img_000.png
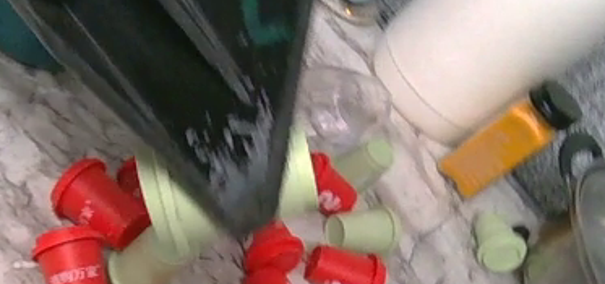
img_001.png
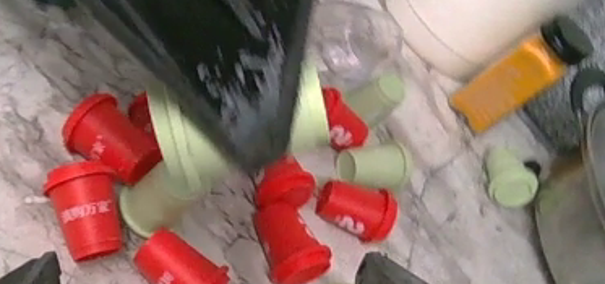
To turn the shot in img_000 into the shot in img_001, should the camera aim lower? yes
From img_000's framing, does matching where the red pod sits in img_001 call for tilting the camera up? no
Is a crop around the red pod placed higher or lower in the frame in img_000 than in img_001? lower
